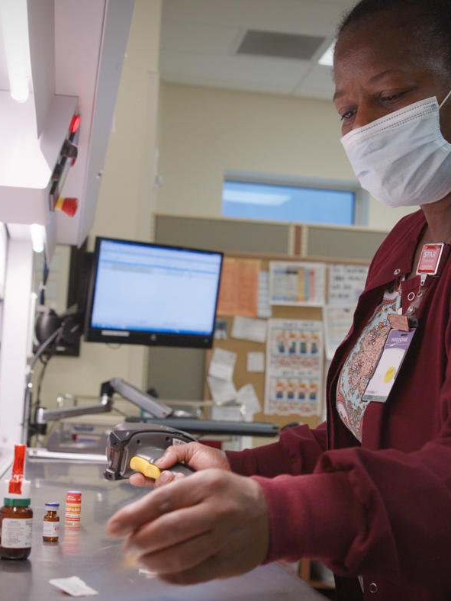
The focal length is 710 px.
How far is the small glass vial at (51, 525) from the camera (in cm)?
99.0
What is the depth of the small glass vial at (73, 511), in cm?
110.2
